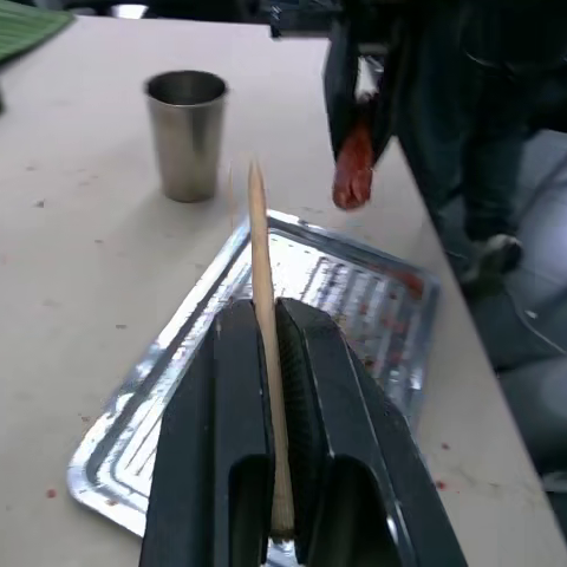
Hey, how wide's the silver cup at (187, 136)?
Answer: Close to 4.9 cm.
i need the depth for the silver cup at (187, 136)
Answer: 31.6 cm.
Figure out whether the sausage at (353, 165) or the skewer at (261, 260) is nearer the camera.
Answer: The skewer is in front.
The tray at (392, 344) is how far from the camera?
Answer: The tray at (392, 344) sits about 24.8 cm away.
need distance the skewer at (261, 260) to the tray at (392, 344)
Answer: 16.1 cm
